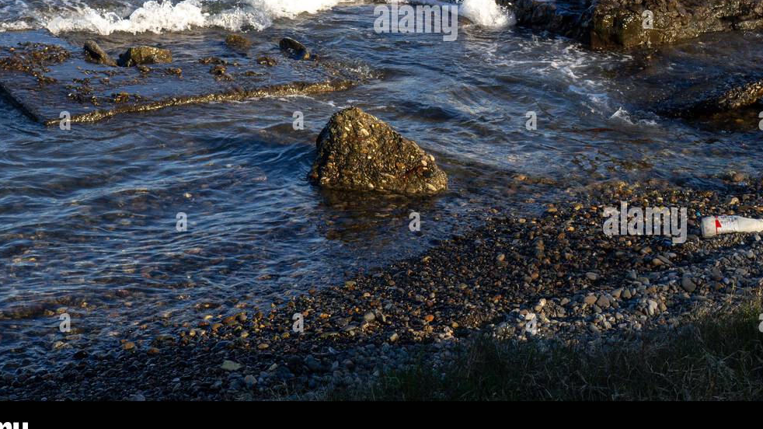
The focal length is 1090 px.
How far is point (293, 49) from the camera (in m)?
10.297
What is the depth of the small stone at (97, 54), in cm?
964.1
